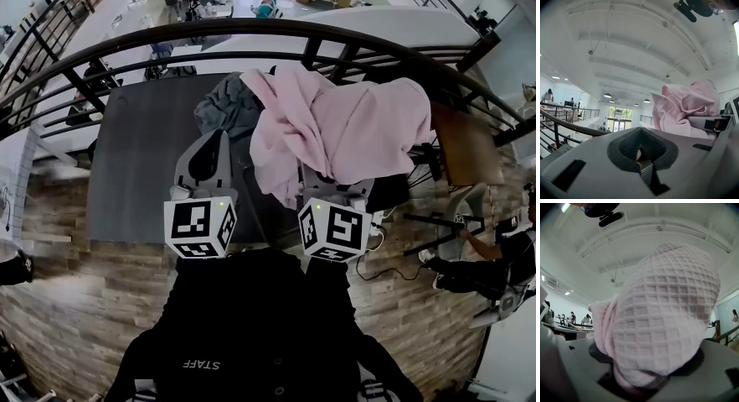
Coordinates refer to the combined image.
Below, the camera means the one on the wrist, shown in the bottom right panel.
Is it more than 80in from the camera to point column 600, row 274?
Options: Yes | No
Yes
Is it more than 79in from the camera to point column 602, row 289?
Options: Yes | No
Yes
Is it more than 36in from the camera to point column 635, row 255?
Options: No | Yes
Yes
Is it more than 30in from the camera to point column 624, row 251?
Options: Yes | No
Yes
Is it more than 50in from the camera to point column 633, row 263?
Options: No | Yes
Yes
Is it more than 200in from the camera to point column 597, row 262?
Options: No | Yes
No
